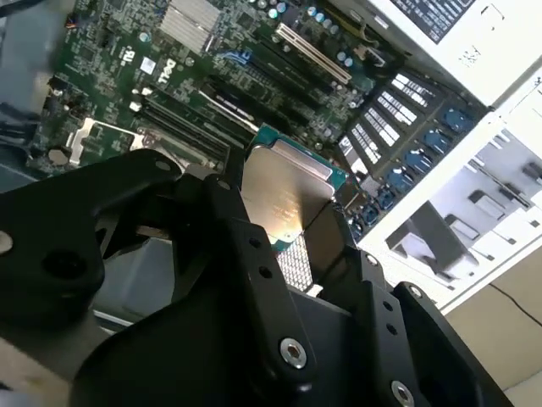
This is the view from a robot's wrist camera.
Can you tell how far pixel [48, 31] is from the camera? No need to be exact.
33 centimetres
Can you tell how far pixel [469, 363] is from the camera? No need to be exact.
9 centimetres
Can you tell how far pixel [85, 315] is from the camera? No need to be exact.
6 centimetres
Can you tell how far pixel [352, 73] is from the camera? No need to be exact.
34 centimetres
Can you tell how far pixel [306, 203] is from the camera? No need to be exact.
15 centimetres
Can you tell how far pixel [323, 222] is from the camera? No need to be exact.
15 centimetres
